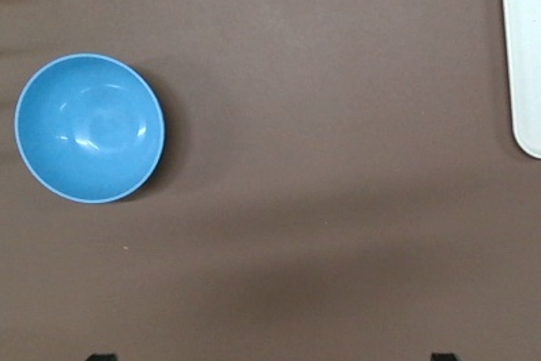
1. If someone accidentally deleted half the image and the blue bowl at (89, 117) survived, which half went, left or right? Answer in JSON.
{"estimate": "right"}
2. If the gripper is at the image centre, which way, right or left, must it move in the image to reach the blue bowl at (89, 117)? Answer in JSON.
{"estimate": "left"}
